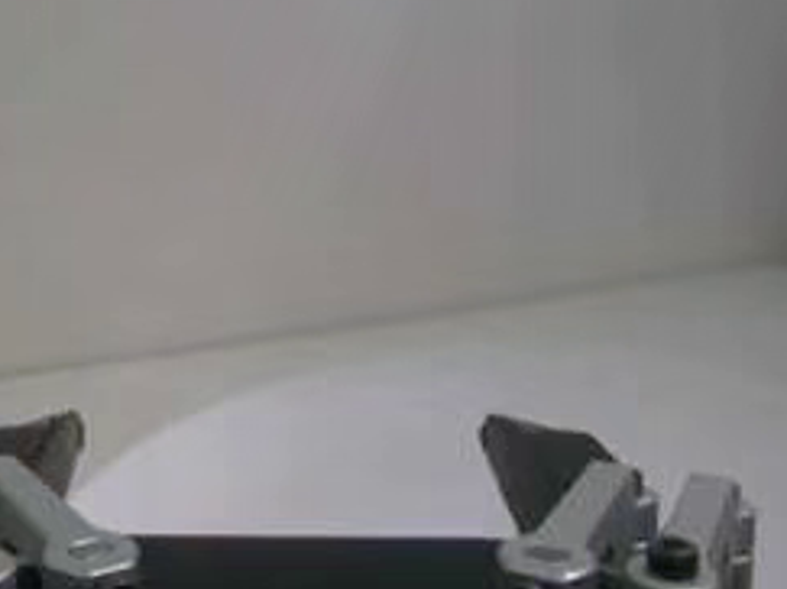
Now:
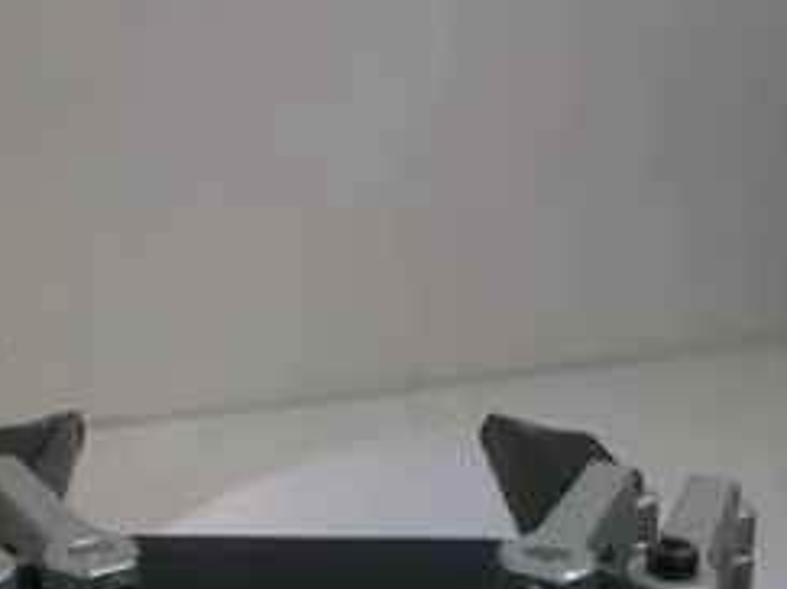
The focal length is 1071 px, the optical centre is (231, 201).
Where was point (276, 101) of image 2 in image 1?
[231, 37]
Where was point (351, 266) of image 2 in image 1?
[309, 202]
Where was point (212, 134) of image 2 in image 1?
[167, 71]
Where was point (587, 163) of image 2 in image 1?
[543, 94]
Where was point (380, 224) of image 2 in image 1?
[338, 159]
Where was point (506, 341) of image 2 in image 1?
[465, 273]
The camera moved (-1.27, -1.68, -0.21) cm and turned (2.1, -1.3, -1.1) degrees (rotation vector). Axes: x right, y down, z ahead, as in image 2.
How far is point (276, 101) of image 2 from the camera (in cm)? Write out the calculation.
Match in image 1: (231, 37)
Lens distortion: small
Without the rotation = (231, 37) rotated by (-2.1, 1.3, 1.1) degrees = (258, 77)
Parallax in y = 77 - 101 = -24 px
Pixels from centre = 77 - 201 = -124 px
Depth = (focal length * move down - pixels from centre * move ahead) / parallax = (1071 * (-1.68) - (-124) * (-0.21)) / (-24) = (-1799.28 - 26.04) / (-24) = -1825.32 / (-24) = 76.1 cm
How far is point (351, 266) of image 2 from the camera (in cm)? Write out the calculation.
Match in image 1: (309, 202)
Lens distortion: small
Without the rotation = (309, 202) rotated by (-2.1, 1.3, 1.1) degrees = (333, 243)
Parallax in y = 243 - 266 = -23 px
Pixels from centre = 243 - 201 = 42 px
Depth = (focal length * move down - pixels from centre * move ahead) / parallax = (1071 * (-1.68) - 42 * (-0.21)) / (-23) = (-1799.28 - (-8.82)) / (-23) = -1790.46 / (-23) = 77.8 cm
